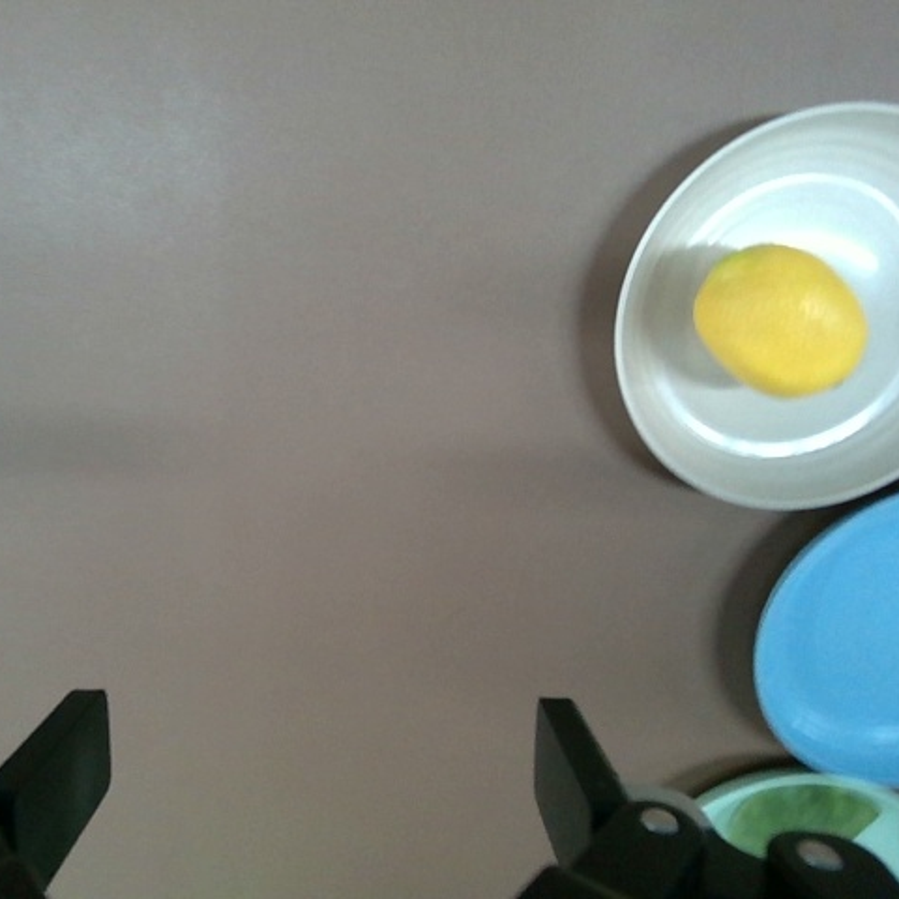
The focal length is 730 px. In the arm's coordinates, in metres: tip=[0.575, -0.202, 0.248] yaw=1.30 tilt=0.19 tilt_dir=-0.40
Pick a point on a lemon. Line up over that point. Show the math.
Lemon: pixel (778, 317)
Spot straight below the gripper: (361, 442)
Error right in the image ~ 0.188 m
Error up in the image ~ 0.073 m
Image right, in the arm's axes = (cos(yaw), sin(yaw)) = (cos(1.30), sin(1.30)) = (0.267, 0.964)
Image up, in the arm's axes = (-sin(yaw), cos(yaw)) = (-0.964, 0.267)
Move = error right * image right + error up * image up = 0.188 * (0.267, 0.964) + 0.073 * (-0.964, 0.267) = (-0.020, 0.201) m
New position = tip + move = (0.575, -0.202) + (-0.020, 0.201) = (0.555, -0.001) m
Distance to move = sqrt((-0.020)**2 + 0.201**2) = 0.202 m
Lined up before moving (within 0.02 m)? 0.202 >= 0.02, so no
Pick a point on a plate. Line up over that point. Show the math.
Plate: pixel (847, 182)
Spot straight below the gripper: (361, 442)
Error right in the image ~ 0.240 m
Error up in the image ~ 0.133 m
Image right, in the arm's axes = (cos(yaw), sin(yaw)) = (cos(1.30), sin(1.30)) = (0.267, 0.964)
Image up, in the arm's axes = (-sin(yaw), cos(yaw)) = (-0.964, 0.267)
Move = error right * image right + error up * image up = 0.240 * (0.267, 0.964) + 0.133 * (-0.964, 0.267) = (-0.064, 0.267) m
New position = tip + move = (0.575, -0.202) + (-0.064, 0.267) = (0.511, 0.065) m
Distance to move = sqrt((-0.064)**2 + 0.267**2) = 0.275 m
Lined up before moving (within 0.02 m)? 0.275 >= 0.02, so no
